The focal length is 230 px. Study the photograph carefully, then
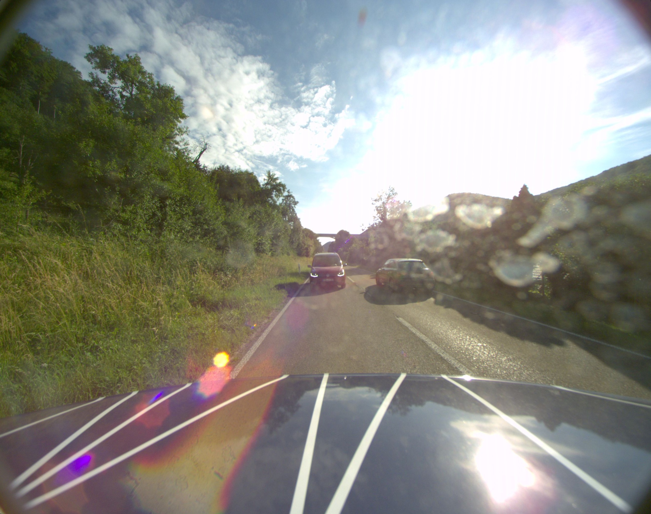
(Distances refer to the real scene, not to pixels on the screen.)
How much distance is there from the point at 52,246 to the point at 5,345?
420cm

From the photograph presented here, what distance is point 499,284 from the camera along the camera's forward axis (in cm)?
1135

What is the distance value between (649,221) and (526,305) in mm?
4304

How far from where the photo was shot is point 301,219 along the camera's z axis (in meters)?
42.4

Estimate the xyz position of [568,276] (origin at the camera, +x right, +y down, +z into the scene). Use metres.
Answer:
(8.50, 0.61, 8.03)

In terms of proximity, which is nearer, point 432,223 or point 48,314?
point 48,314

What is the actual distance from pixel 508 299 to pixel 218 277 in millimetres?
12056

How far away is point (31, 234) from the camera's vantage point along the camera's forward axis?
535 centimetres

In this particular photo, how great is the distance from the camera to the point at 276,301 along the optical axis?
802 cm

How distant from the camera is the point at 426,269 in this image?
7.67m

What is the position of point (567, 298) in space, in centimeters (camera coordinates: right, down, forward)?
(877, 141, 833)

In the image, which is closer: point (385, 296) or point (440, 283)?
point (440, 283)

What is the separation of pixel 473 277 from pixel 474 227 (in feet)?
9.28

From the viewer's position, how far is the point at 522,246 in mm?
9750

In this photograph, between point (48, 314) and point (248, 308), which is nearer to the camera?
point (48, 314)

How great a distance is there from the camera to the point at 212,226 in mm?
12339

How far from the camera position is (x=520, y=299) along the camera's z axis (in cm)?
987

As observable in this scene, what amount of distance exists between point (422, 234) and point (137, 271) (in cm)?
2021

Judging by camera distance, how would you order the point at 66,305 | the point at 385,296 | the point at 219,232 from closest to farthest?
the point at 66,305
the point at 385,296
the point at 219,232

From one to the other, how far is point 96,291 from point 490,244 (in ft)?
46.8

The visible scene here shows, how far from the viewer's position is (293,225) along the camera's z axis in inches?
1723

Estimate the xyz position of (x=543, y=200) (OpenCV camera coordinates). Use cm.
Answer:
(844, -230, 889)

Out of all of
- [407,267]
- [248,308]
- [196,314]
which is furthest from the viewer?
[407,267]
